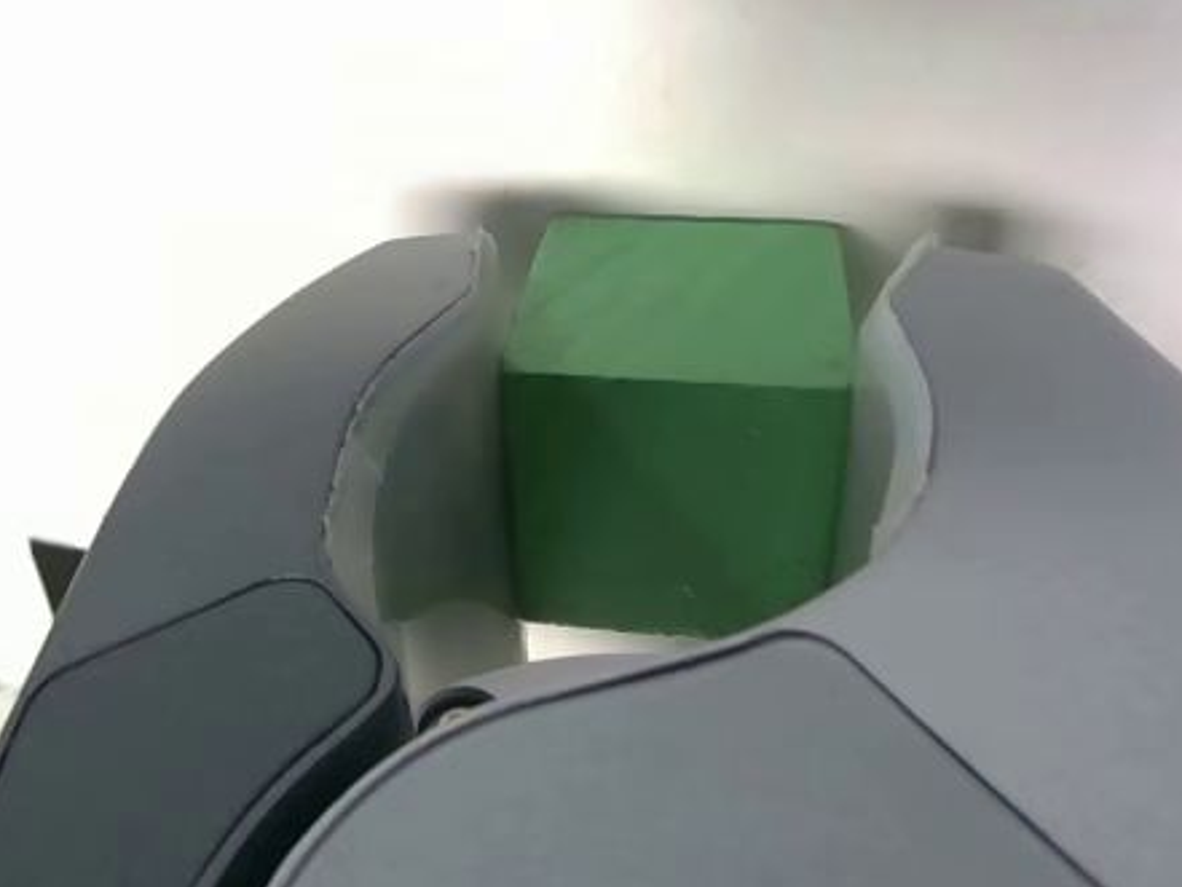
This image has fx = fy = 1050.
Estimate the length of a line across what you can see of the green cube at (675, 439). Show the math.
Actual span ≈ 5.4 cm
Edges: (671, 633), (681, 220)
Span in pixels = √((681 − 671)² + (633 − 220)²) = 413 px
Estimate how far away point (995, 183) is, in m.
0.137
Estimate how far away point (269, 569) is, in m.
0.077
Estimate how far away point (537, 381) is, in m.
0.115
